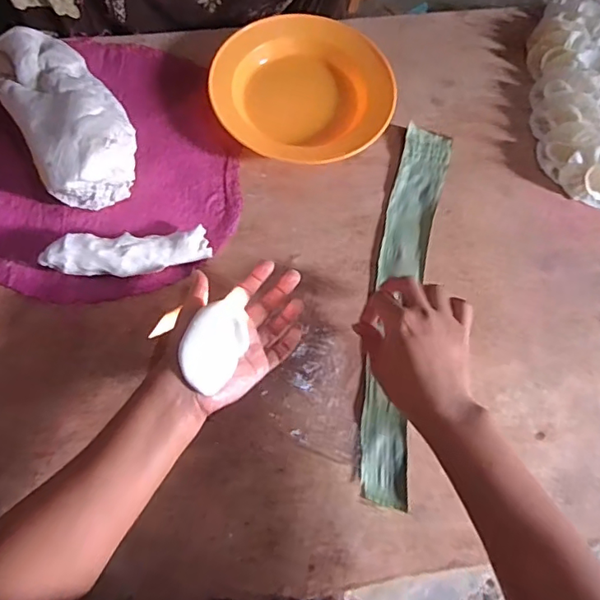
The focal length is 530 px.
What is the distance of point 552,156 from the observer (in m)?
0.646

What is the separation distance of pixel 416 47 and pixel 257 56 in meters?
0.221

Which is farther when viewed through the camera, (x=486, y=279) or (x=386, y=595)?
(x=386, y=595)

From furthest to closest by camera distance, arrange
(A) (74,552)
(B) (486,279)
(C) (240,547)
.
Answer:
(B) (486,279), (C) (240,547), (A) (74,552)

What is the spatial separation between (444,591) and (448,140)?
1122mm

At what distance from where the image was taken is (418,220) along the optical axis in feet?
2.008

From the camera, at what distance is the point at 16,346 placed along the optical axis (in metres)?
0.502

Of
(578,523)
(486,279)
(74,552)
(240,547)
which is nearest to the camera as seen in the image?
(74,552)

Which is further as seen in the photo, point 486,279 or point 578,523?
point 486,279

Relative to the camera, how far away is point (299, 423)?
525 millimetres

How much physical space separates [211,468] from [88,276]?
0.221m

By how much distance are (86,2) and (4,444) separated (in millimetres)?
524

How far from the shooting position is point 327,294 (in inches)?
22.49

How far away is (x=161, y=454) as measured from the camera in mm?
422

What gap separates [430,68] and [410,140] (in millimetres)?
123

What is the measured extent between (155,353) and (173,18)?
0.452m

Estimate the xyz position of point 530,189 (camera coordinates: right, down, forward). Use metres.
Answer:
(0.262, -0.135, 0.634)

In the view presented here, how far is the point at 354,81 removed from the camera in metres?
0.642

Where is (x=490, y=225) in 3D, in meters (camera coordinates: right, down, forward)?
(0.210, -0.091, 0.616)

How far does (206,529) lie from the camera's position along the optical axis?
489mm

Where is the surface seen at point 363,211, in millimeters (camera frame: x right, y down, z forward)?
(69, -107, 611)

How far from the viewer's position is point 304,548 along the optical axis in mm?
496

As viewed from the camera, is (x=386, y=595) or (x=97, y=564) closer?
(x=97, y=564)
